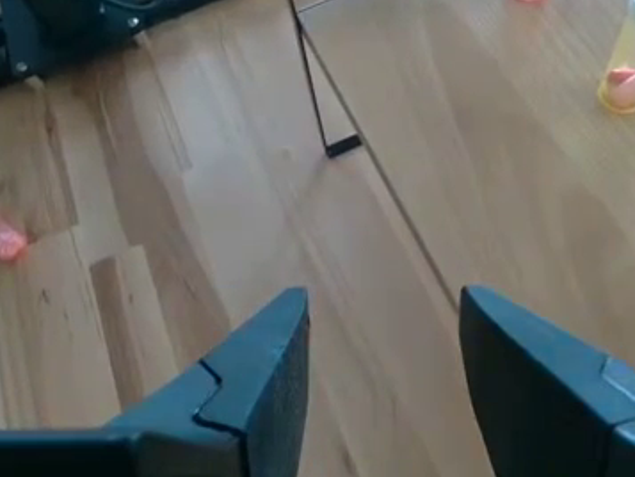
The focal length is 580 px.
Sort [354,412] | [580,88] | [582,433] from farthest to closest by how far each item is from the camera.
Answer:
[354,412]
[580,88]
[582,433]

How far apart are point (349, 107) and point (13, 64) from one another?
374 millimetres

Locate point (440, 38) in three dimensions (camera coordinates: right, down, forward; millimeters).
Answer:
(67, -108, 306)

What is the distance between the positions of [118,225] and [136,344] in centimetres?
10.0

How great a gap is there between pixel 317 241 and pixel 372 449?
0.150 m

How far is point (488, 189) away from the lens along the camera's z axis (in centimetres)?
26.5

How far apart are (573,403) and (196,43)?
529 mm

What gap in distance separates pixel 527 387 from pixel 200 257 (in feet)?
1.248

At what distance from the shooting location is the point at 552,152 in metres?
0.267

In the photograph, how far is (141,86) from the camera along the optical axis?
1.711 ft

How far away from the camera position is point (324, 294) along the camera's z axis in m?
0.413

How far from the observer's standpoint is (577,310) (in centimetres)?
23.6

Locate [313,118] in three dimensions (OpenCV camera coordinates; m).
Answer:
(-0.002, -0.100, 0.479)

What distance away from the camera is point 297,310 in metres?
0.094

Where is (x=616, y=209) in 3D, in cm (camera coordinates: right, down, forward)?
(13.3, -1.3, 25.1)

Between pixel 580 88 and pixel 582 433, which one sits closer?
pixel 582 433

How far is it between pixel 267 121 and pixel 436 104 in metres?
0.222

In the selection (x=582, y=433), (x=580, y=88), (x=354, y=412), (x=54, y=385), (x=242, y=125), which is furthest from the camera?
(x=242, y=125)

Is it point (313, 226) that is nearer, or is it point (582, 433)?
point (582, 433)

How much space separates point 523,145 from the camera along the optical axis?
27.1 centimetres

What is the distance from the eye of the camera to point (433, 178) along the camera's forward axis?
0.271 metres

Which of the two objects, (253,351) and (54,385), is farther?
(54,385)

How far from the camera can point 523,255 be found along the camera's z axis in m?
0.249
